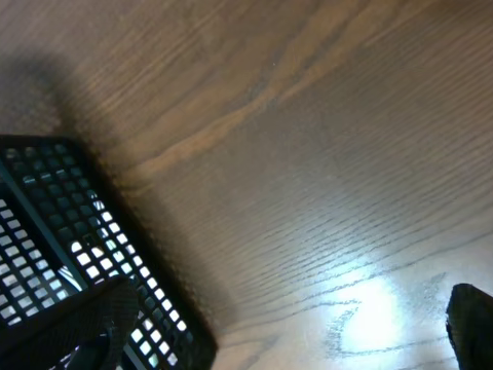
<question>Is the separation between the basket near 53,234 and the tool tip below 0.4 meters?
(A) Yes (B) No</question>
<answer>A</answer>
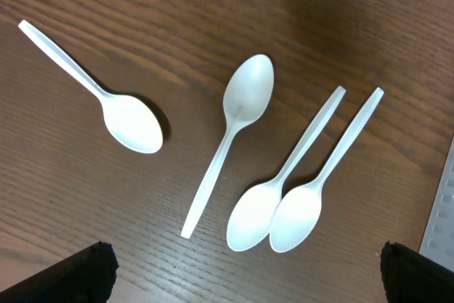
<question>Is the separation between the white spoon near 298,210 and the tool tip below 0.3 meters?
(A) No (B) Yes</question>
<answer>B</answer>
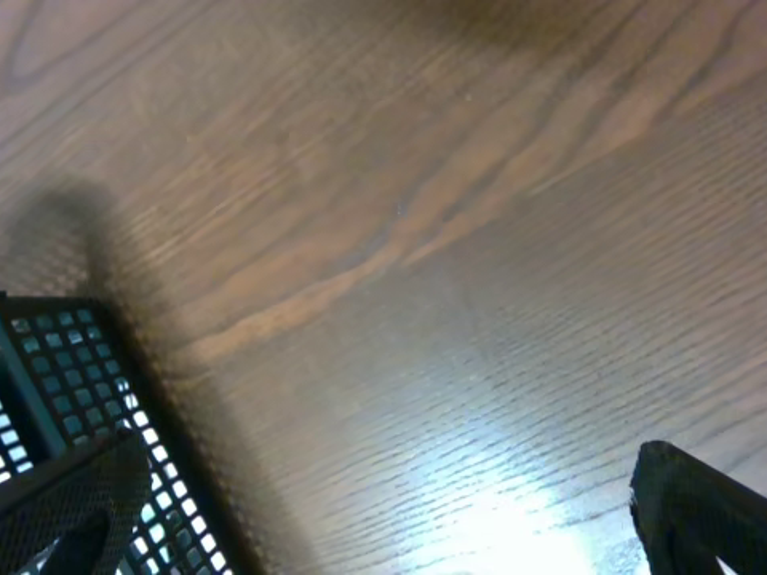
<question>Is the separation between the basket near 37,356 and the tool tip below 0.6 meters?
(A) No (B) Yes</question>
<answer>B</answer>
